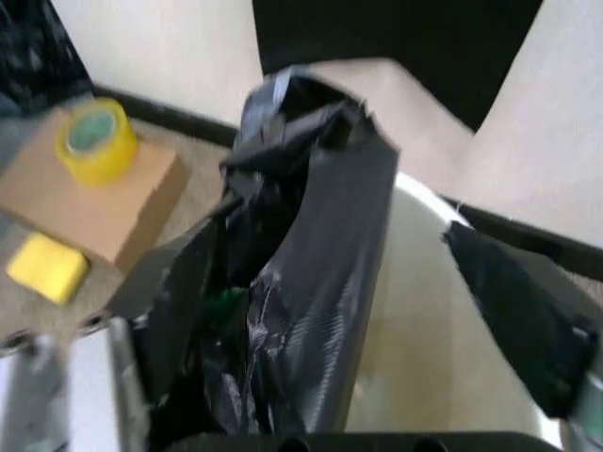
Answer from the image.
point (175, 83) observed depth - 58.9 centimeters
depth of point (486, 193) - 48.0 centimeters
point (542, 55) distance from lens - 34.0 centimeters
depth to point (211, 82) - 55.3 centimeters
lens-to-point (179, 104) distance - 62.6 centimeters
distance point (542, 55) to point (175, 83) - 57.2 centimeters
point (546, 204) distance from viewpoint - 45.2 centimeters
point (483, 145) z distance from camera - 43.3 centimeters
